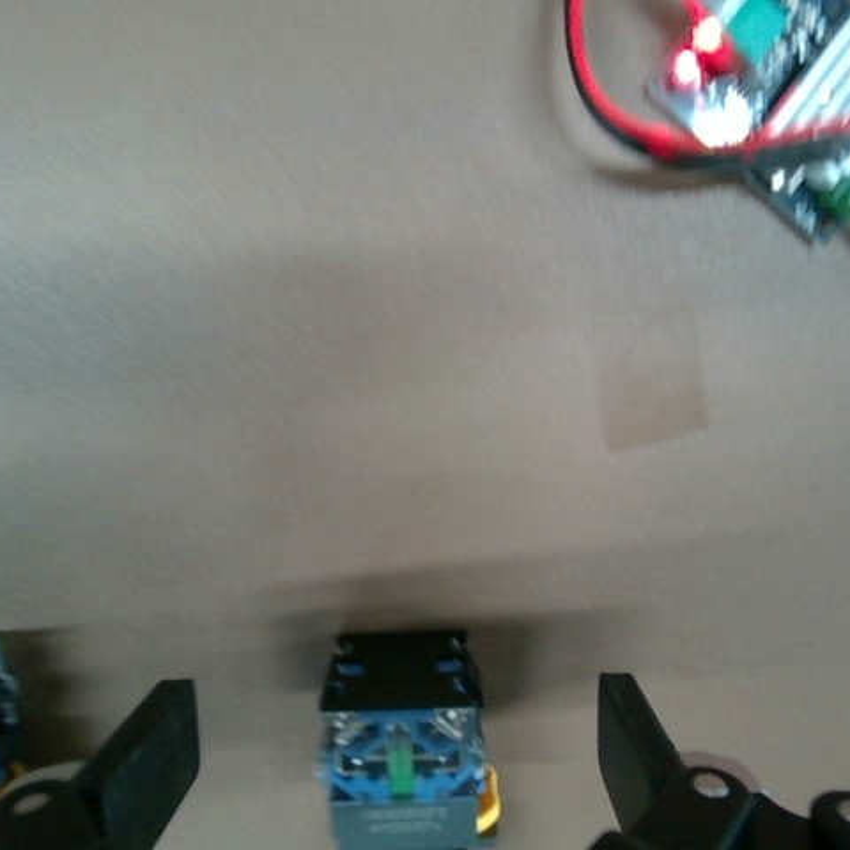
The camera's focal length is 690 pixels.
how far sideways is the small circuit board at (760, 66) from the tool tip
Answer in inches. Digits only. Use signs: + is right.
+2.8
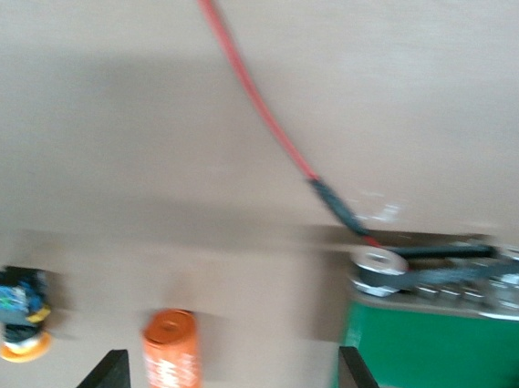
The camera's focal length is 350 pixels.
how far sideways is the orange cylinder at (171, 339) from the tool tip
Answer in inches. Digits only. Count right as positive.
-2.4
